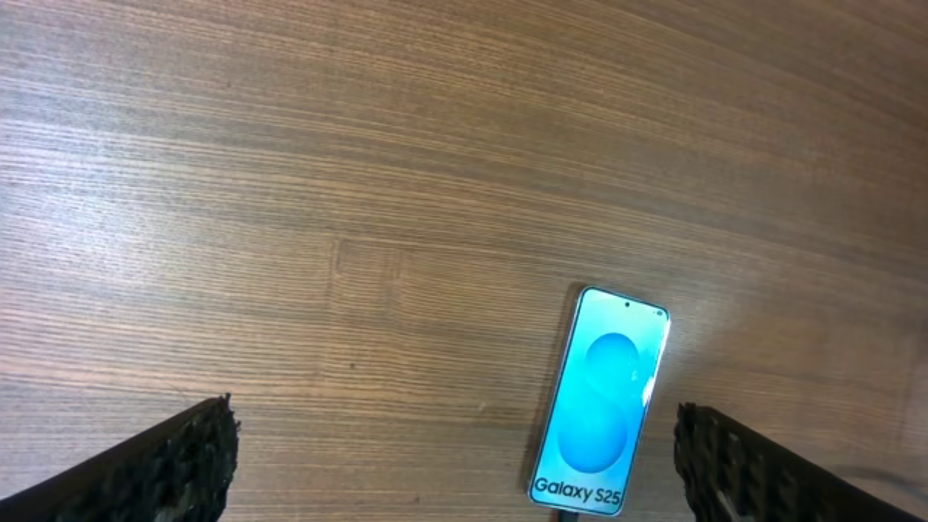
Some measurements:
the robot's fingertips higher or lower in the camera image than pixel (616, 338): Lower.
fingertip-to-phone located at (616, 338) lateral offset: 0.102 m to the right.
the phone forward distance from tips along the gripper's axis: 0.191 m.
